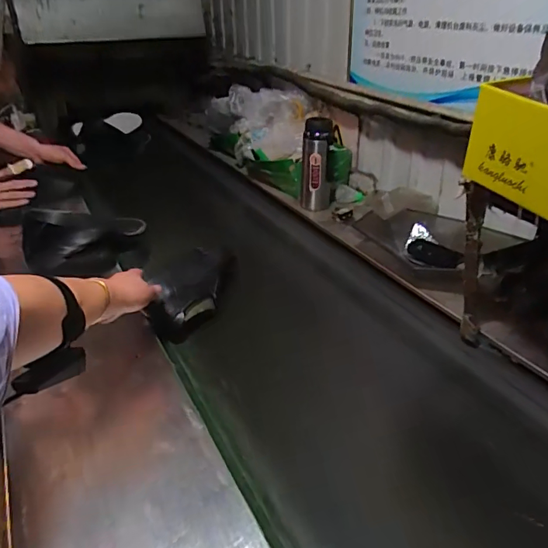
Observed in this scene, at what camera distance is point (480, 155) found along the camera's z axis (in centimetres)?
58.1

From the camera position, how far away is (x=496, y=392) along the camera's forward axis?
2.275ft

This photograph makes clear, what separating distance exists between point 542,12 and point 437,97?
242 mm

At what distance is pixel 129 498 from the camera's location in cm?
49.2

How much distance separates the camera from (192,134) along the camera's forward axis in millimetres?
2017

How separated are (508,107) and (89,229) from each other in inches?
30.92

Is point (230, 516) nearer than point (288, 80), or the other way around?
point (230, 516)

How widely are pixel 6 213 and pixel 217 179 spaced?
1.974 feet

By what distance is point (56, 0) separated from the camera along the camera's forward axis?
1.343 m

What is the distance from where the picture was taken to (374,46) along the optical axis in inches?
43.90

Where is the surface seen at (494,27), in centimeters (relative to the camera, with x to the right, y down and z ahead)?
(40.7, -45.6, 83.1)

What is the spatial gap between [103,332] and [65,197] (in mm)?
643

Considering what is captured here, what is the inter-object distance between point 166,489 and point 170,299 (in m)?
0.309

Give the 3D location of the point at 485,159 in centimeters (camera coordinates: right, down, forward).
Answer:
(27.1, -14.6, 57.5)

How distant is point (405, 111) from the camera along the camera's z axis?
3.404 ft

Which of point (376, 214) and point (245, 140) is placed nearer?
point (376, 214)

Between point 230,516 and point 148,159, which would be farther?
point 148,159

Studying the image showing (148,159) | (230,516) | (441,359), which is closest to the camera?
(230,516)

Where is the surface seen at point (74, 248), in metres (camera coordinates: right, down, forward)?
(-0.411, -0.052, 0.927)

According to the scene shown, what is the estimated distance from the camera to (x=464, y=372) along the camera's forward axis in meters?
0.729

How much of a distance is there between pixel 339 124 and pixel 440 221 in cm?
45.5

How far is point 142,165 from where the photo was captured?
174.5 centimetres

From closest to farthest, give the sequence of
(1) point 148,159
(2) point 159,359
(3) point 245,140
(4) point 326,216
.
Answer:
(2) point 159,359 → (4) point 326,216 → (3) point 245,140 → (1) point 148,159
